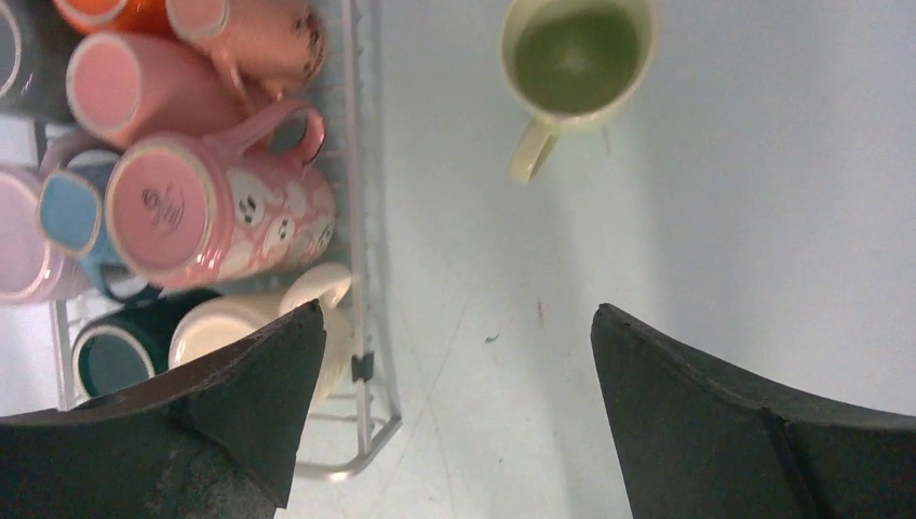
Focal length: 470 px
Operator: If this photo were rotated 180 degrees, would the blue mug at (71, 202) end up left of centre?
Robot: No.
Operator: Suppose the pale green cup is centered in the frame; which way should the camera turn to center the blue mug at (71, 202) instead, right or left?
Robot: Left.
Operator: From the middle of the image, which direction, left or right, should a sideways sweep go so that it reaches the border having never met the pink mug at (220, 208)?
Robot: Right.
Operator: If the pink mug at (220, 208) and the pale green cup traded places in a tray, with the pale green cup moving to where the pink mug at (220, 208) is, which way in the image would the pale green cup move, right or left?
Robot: Left.
